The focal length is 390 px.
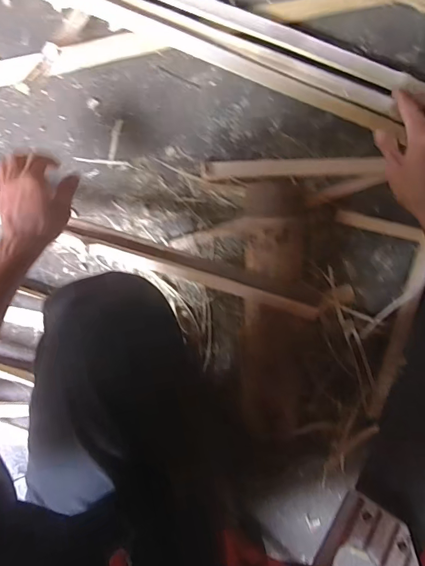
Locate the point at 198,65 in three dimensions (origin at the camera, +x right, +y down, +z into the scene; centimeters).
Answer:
(-1.9, -29.9, 53.2)

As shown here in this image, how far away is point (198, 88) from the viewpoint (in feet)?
1.762

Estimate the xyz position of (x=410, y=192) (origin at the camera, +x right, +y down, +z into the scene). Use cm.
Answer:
(18.6, -8.5, 36.3)

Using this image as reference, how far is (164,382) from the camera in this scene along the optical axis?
0.314 metres

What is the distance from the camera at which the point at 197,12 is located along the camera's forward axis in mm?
512

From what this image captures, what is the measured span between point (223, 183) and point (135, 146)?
13.6cm

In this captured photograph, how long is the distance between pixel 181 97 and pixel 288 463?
56.0cm

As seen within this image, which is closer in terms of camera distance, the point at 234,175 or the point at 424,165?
the point at 424,165

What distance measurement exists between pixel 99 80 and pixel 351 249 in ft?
1.408

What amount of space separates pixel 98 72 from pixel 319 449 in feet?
2.080

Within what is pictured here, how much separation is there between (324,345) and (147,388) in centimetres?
33.8

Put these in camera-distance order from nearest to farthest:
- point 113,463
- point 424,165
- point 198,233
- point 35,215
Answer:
point 113,463 → point 424,165 → point 35,215 → point 198,233

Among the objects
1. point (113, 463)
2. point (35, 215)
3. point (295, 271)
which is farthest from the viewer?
point (295, 271)

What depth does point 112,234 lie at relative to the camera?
501mm

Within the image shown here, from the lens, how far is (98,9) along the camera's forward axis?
0.510 metres

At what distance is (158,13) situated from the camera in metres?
0.516

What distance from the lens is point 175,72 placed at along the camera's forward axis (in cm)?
53.5

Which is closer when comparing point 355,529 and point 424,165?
point 424,165

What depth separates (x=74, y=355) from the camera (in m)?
0.277

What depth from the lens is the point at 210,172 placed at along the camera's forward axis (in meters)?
0.543

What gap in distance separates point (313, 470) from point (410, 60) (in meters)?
0.611

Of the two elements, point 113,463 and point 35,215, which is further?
point 35,215

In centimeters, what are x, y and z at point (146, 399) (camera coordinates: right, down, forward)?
(-5.2, 9.3, 30.7)
